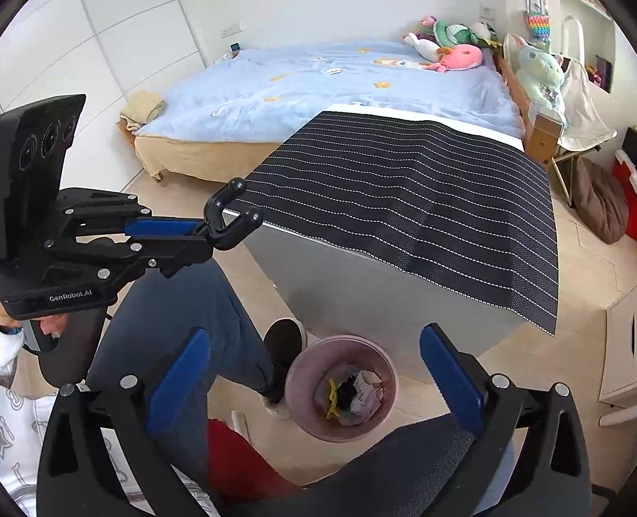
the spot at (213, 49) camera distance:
1.585 m.
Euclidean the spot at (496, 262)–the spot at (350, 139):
0.282 m.
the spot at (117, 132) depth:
1.329 m.
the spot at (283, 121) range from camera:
0.634 m.
